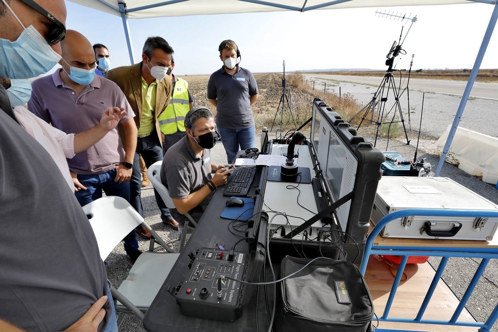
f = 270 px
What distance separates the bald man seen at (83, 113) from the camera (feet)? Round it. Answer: 5ft
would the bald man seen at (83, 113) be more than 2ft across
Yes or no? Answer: No
